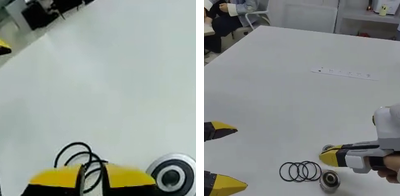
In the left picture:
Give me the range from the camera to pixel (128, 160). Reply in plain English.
Pixel (128, 160) is at a depth of 6.9 inches.
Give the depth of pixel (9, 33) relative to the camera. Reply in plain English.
The distance between the lens and pixel (9, 33) is 161.9 inches.
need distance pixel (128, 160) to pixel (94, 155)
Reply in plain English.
Going straight from pixel (128, 160) to pixel (94, 155) covers 1.4 inches.
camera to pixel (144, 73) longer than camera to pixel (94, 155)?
Yes.
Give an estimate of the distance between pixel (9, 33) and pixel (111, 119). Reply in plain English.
Pixel (111, 119) lies at a distance from pixel (9, 33) of about 180.4 inches.
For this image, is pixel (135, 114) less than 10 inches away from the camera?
Yes.
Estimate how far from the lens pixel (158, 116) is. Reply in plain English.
From the lens, pixel (158, 116) is about 7.6 inches away.
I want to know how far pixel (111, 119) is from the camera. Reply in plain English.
From the look of it, pixel (111, 119) is 8.6 inches from the camera.
